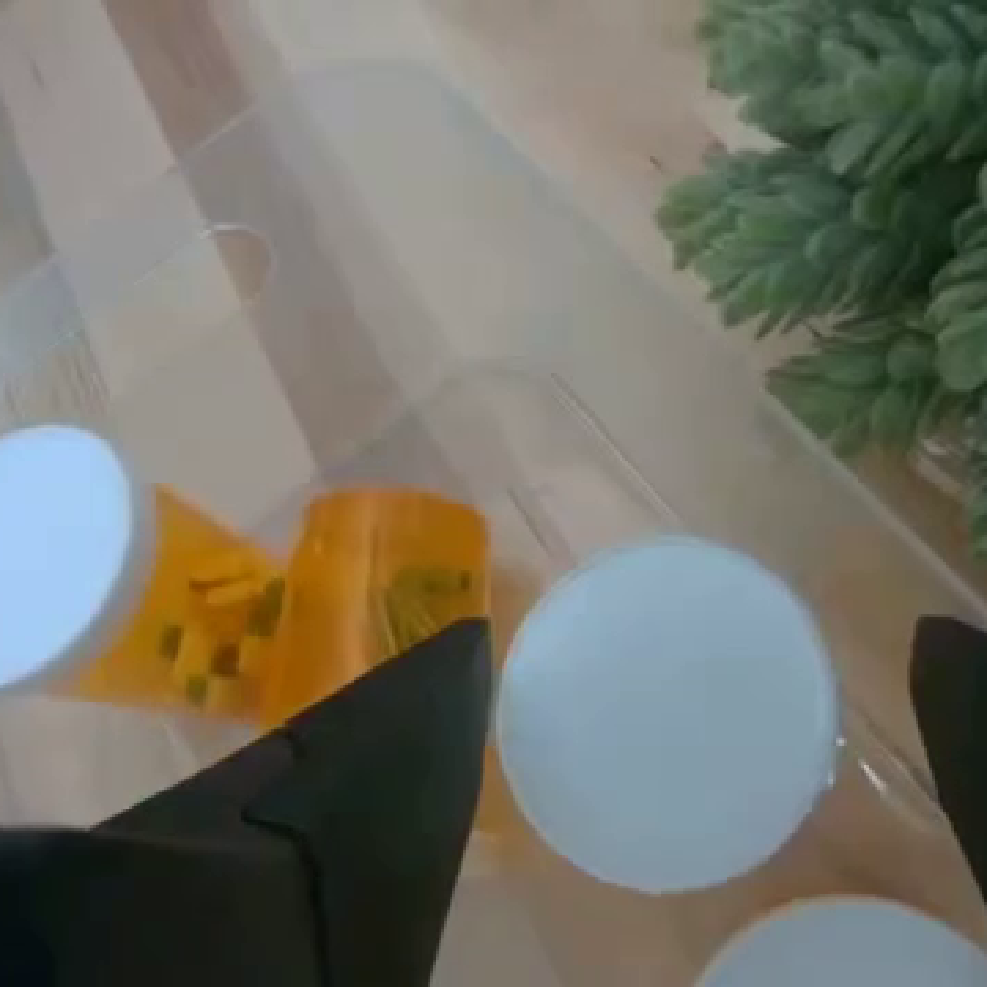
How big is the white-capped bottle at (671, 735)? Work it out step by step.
Real size ~ 4.3 cm
Opposite edges: (624, 545), (709, 886)
Size in pixels = sqrt((709 - 624)**2 + (886 - 545)**2) = 351 px
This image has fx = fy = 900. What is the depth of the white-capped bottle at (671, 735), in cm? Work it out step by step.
Depth = focal length * real size / size in pixels = 900 * 4.3 / 351 = 11.0 cm
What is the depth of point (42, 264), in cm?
26.3
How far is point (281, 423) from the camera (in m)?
0.227
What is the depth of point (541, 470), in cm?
21.0
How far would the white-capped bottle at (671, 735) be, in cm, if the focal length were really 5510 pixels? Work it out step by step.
Depth = focal length * real size / size in pixels = 5510 * 4.3 / 351 = 67.5 cm
